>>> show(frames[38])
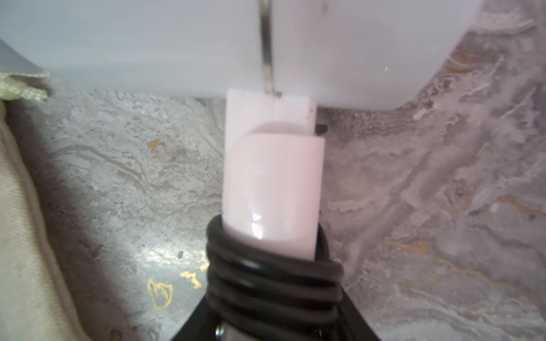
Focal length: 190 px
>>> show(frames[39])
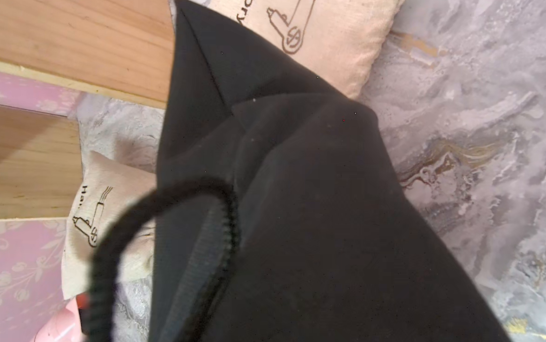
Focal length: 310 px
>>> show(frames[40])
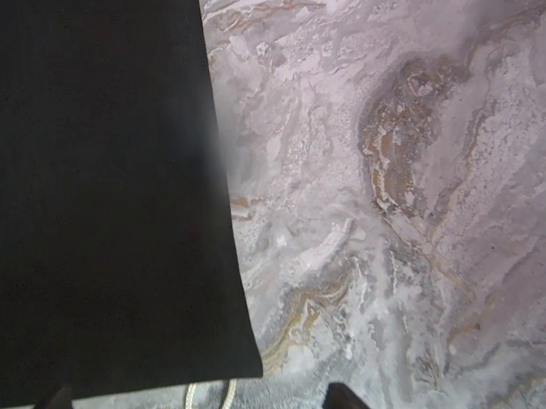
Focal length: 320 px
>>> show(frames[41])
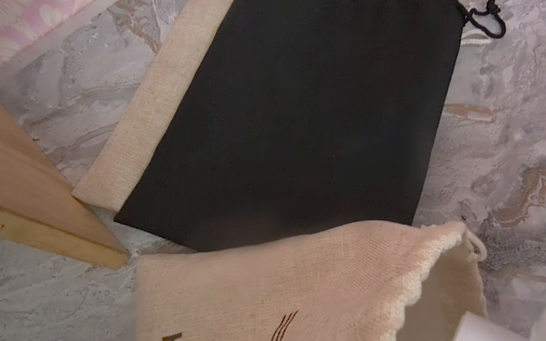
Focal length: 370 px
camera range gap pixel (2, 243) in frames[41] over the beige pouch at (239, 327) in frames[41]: 142 mm.
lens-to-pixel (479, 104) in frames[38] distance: 101 mm.
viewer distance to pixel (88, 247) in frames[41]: 277 mm.
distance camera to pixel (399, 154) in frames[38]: 102 mm.
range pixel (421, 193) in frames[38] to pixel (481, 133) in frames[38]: 43 mm.
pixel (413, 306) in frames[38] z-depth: 108 mm.
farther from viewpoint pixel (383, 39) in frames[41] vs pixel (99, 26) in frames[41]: Pixel (99, 26) in frames[41].
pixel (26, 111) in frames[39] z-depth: 682 mm.
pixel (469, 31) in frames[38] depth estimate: 98 mm.
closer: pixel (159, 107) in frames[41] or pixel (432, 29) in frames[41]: Pixel (432, 29) in frames[41].
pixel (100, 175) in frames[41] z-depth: 338 mm.
